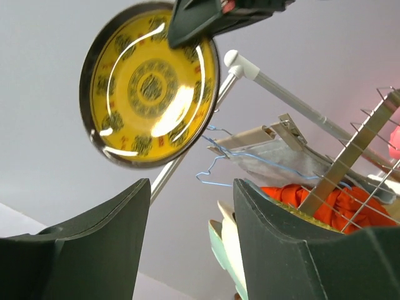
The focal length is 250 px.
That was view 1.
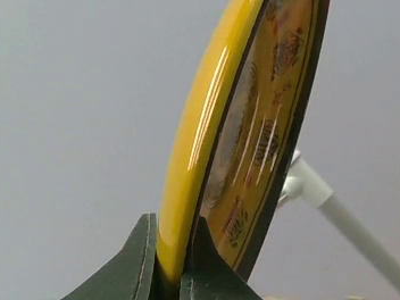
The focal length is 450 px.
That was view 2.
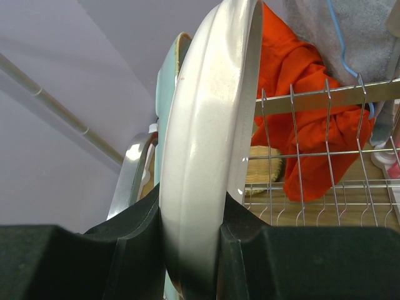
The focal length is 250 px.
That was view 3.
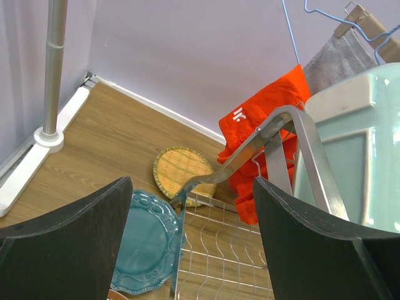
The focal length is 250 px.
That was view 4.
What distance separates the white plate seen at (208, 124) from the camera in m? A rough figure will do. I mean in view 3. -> 0.08 m.
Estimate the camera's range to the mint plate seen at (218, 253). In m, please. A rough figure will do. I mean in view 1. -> 0.29 m.
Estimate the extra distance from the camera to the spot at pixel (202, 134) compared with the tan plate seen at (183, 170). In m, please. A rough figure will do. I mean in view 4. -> 0.13 m.
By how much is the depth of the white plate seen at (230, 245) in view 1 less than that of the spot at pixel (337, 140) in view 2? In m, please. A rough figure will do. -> 0.42 m.
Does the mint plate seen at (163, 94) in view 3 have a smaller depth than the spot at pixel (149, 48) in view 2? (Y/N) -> Y.
